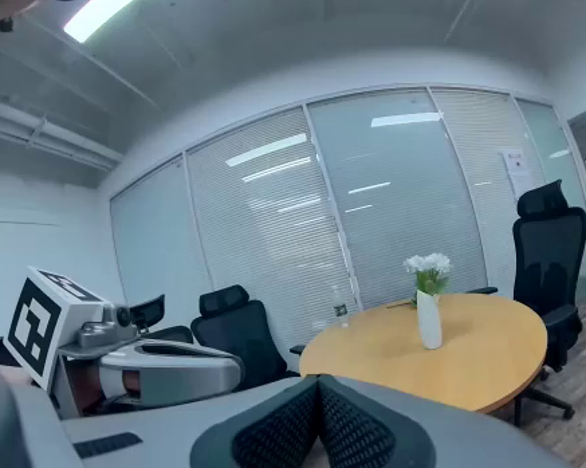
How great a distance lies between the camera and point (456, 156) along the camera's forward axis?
132.1 centimetres

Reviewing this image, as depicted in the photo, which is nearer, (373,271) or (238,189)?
(373,271)

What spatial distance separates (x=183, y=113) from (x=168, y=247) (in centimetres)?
129.5

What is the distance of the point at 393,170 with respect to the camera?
1399 millimetres

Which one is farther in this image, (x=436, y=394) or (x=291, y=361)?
(x=291, y=361)

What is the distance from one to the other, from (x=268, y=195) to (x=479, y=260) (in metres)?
1.716

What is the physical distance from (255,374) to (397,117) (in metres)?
2.186

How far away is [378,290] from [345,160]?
98.7 cm

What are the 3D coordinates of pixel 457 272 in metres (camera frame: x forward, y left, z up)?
(1.220, -1.241, -0.249)

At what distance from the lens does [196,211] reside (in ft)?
5.355

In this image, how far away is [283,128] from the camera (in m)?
1.586

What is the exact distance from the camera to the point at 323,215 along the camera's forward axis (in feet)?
4.733

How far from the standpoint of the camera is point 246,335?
1.244m

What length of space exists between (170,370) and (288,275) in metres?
1.352

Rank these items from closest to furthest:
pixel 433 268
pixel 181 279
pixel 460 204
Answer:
pixel 433 268 → pixel 460 204 → pixel 181 279

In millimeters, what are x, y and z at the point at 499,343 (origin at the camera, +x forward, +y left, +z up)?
(360, -611, -299)

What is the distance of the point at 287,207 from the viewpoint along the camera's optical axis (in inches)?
58.89

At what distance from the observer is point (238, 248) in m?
1.527

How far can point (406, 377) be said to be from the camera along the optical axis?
0.411 m

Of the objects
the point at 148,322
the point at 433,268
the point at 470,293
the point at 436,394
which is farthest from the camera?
the point at 148,322

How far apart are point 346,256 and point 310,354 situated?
30.58 inches

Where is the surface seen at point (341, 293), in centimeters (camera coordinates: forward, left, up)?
(135.4, -33.9, -41.2)

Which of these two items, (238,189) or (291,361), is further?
(238,189)
